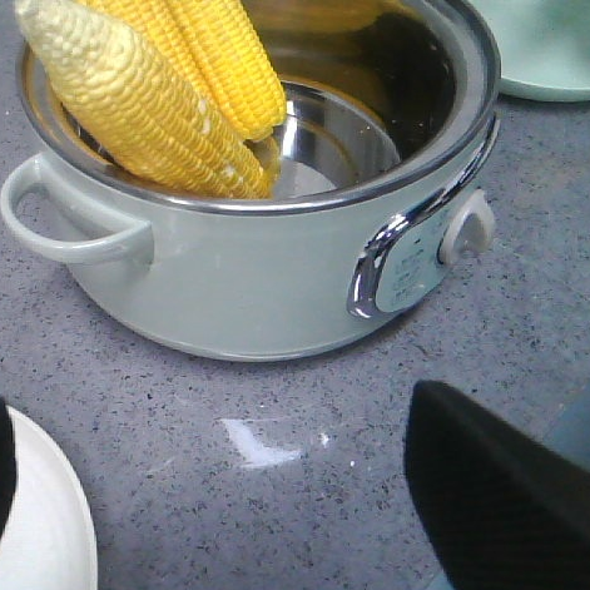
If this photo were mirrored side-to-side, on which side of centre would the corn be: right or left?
Right.

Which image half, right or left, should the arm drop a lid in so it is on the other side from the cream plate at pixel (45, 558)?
Right.

